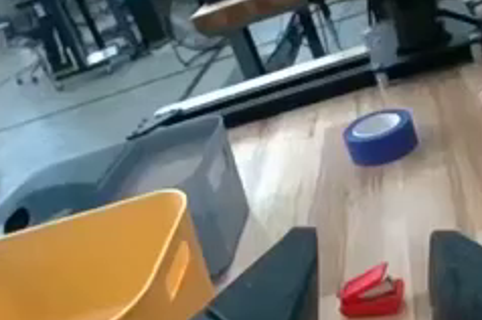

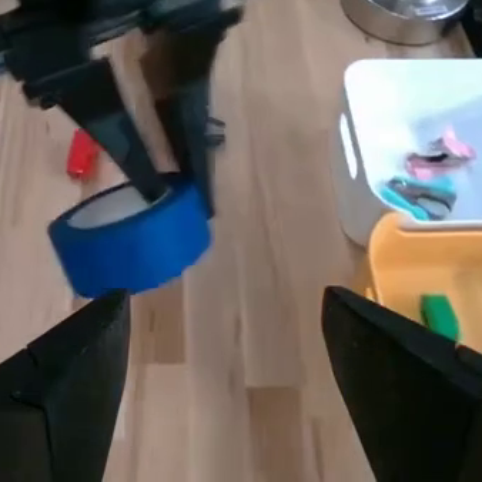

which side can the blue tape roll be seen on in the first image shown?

right

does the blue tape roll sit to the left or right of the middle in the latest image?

left

